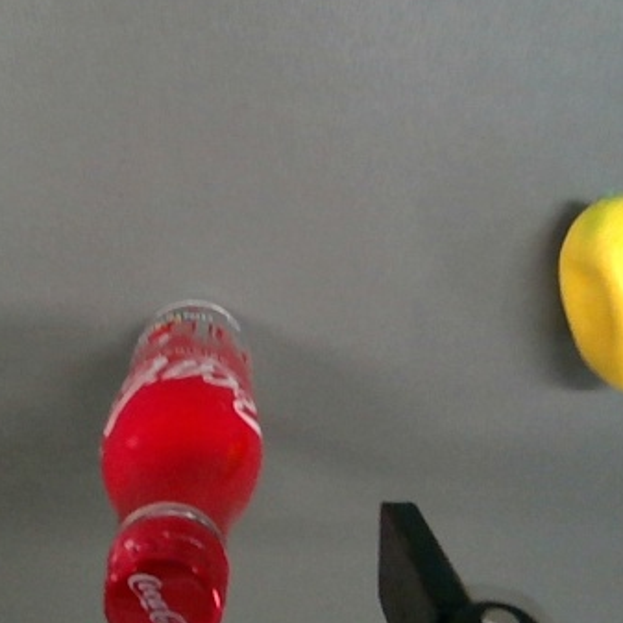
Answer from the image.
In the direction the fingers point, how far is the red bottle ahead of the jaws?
About 3.0 centimetres.
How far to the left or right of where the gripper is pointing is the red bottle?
Right: 0.3 centimetres.
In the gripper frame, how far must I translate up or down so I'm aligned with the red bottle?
Up: 0.2 centimetres.
